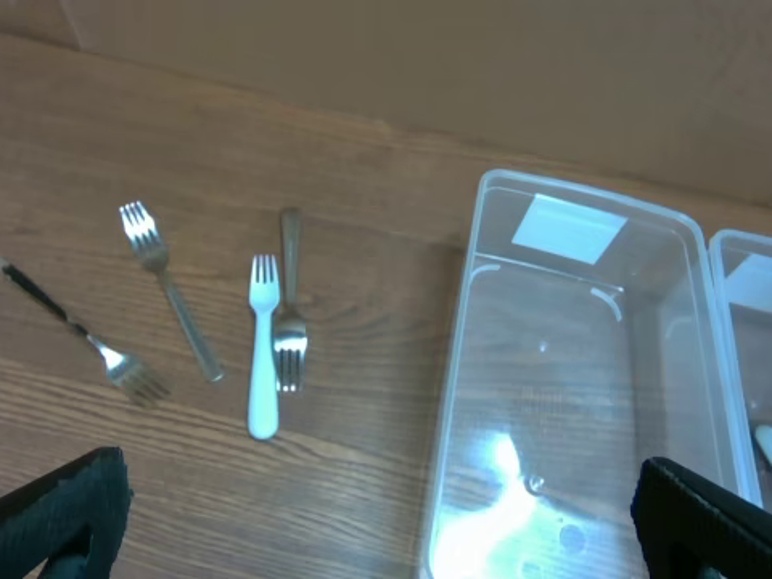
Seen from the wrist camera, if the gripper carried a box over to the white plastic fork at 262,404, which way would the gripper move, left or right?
left

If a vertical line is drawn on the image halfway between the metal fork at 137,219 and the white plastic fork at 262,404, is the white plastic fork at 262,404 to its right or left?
right

